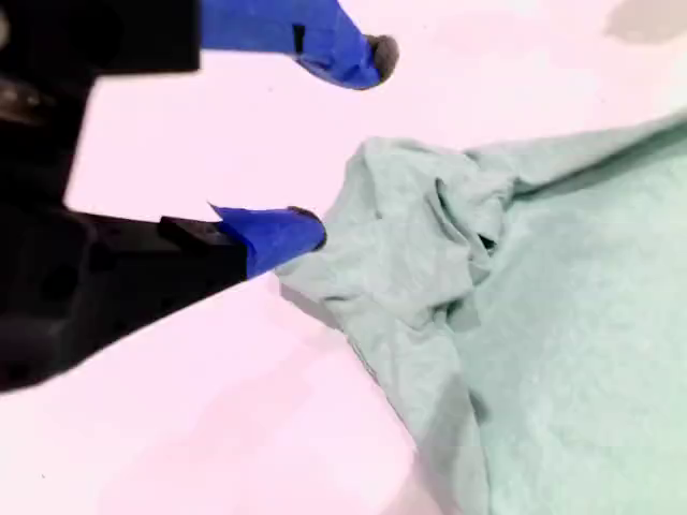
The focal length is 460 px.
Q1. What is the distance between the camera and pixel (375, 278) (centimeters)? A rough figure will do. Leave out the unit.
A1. 23

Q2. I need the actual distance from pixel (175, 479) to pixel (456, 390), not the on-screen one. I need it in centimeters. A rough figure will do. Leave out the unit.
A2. 19

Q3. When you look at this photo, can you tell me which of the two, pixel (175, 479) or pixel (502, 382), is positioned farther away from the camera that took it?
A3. pixel (175, 479)

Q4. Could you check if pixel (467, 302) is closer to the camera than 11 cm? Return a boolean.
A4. False

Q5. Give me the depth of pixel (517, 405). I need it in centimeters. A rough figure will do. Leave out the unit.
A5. 17

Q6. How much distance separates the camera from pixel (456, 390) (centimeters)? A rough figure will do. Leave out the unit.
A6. 19

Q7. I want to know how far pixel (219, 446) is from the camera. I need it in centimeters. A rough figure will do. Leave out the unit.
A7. 26

